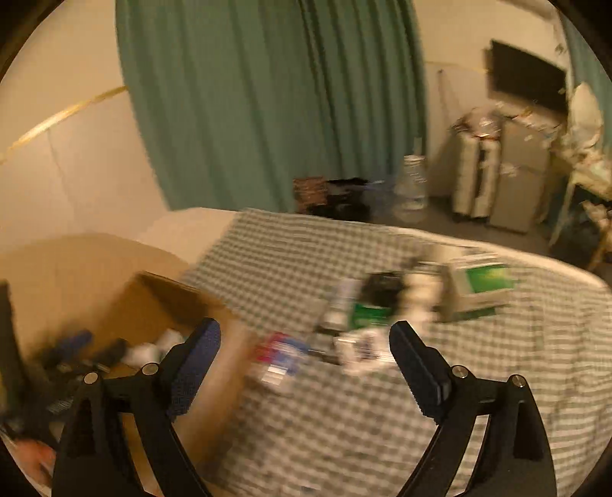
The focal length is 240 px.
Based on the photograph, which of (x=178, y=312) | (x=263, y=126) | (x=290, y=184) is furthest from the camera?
(x=290, y=184)

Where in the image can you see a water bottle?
(411, 187)

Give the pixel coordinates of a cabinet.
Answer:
[513, 180]

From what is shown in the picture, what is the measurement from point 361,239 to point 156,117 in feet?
2.929

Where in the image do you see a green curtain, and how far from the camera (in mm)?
(268, 96), 1145 mm

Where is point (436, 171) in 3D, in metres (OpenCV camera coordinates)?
(1.061, -0.686, 1.614)

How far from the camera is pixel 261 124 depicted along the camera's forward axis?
3.846 feet

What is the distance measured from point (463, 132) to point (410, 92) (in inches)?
21.82

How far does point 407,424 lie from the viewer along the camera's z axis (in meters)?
0.218

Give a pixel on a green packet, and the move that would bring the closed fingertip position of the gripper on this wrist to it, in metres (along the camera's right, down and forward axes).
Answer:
[369, 315], offset (0.095, 0.054, 0.208)

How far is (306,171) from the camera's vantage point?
1834 millimetres

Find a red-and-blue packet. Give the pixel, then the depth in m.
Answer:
[279, 356], 0.284 m

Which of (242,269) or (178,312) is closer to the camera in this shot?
(178,312)

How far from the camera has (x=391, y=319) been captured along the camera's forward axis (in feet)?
1.063

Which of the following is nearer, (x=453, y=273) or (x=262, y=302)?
(x=453, y=273)

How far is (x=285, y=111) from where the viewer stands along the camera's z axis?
1433mm

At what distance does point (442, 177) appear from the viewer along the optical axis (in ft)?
5.281

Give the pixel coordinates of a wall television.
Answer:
(528,77)

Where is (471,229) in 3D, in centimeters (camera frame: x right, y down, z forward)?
(116.3, -18.5, 134.5)

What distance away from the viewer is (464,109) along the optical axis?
1189mm

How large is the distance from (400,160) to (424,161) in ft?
0.745

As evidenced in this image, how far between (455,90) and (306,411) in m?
2.000

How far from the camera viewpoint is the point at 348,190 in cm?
184.5
